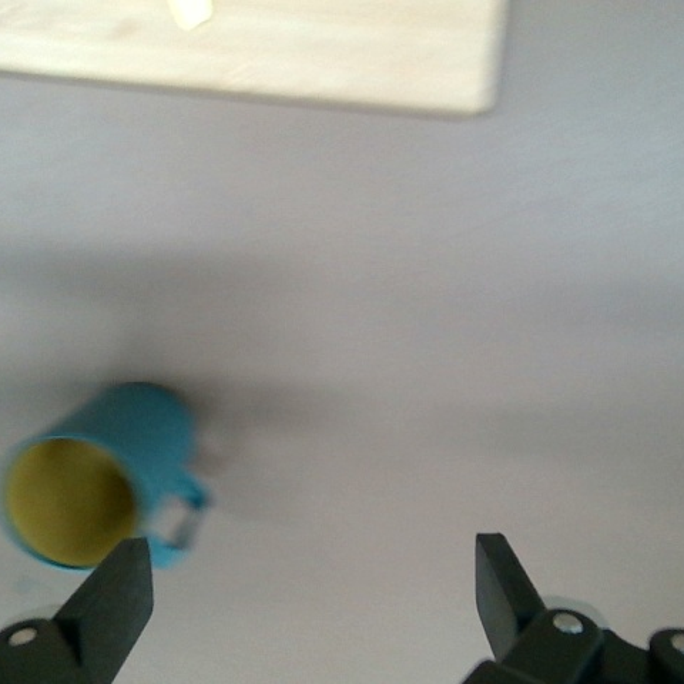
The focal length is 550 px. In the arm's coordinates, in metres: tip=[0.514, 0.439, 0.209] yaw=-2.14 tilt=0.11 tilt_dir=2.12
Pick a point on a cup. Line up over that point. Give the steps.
Cup: pixel (86, 485)
Spot straight below the gripper: (346, 366)
Error right in the image ≈ -0.160 m
Error up in the image ≈ -0.063 m
Image right, in the arm's axes = (cos(yaw), sin(yaw)) = (cos(-2.14), sin(-2.14)) = (-0.539, -0.842)
Image up, in the arm's axes = (-sin(yaw), cos(yaw)) = (0.842, -0.539)
Move = error right * image right + error up * image up = -0.160 * (-0.539, -0.842) + (-0.063) * (0.842, -0.539) = (0.033, 0.169) m
New position = tip + move = (0.514, 0.439) + (0.033, 0.169) = (0.547, 0.608) m
Length of the move = sqrt(0.033^2 + 0.169^2) = 0.172 m
Already lined up (within 0.02 m)? 0.172 >= 0.02, so no
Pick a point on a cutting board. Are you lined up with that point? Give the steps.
Cutting board: pixel (425, 56)
Spot straight below the gripper: (346, 366)
Error right in the image ≈ 0.047 m
Error up in the image ≈ 0.186 m
Image right, in the arm's axes = (cos(yaw), sin(yaw)) = (cos(-2.14), sin(-2.14)) = (-0.539, -0.842)
Image up, in the arm's axes = (-sin(yaw), cos(yaw)) = (0.842, -0.539)
Move = error right * image right + error up * image up = 0.047 * (-0.539, -0.842) + 0.186 * (0.842, -0.539) = (0.131, -0.140) m
New position = tip + move = (0.514, 0.439) + (0.131, -0.140) = (0.645, 0.299) m
Length of the move = sqrt(0.131^2 + (-0.140)^2) = 0.192 m
Lined up (within 0.02 m)? 0.192 >= 0.02, so no
